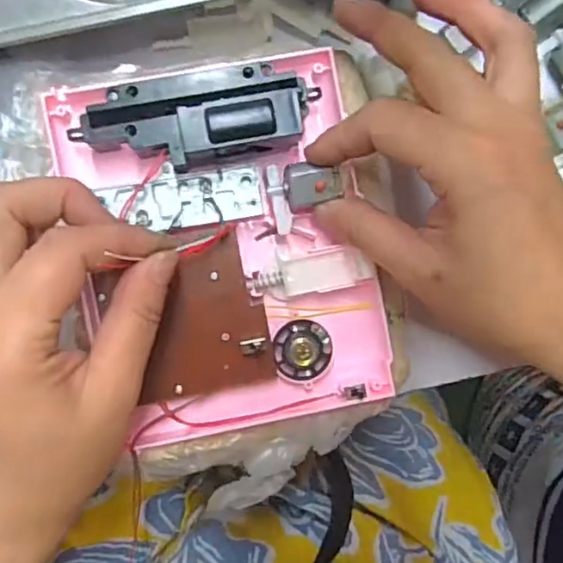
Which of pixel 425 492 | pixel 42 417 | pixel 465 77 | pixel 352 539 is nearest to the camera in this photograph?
pixel 42 417

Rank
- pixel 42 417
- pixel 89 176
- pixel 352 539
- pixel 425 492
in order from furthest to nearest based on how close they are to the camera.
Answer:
pixel 425 492 > pixel 352 539 > pixel 89 176 > pixel 42 417

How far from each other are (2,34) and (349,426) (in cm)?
23.4

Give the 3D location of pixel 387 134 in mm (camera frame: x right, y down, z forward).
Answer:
(39, -54, 220)

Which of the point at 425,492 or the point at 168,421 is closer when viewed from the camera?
the point at 168,421

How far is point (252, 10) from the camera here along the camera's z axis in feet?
0.955

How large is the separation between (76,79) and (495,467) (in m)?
0.793

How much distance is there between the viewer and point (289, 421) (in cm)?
28.0

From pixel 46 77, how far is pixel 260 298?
5.37 inches

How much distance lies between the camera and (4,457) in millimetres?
198

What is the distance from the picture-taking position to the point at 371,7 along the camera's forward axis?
23.8cm

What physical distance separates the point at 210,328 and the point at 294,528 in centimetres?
15.9

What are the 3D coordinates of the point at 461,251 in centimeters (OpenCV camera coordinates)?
(6.5, -1.1, 21.5)

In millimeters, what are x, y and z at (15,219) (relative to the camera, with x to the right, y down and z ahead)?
(-93, -21, 206)

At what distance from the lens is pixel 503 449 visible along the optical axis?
85.0 centimetres

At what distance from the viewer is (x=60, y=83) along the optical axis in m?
0.264

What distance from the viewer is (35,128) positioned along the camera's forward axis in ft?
0.856

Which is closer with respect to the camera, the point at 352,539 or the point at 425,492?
the point at 352,539

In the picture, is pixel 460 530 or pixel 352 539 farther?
pixel 460 530

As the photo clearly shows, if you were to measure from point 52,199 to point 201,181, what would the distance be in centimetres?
7.3

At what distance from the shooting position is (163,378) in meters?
0.276

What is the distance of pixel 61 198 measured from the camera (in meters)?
0.215

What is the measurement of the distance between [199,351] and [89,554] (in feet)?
0.567
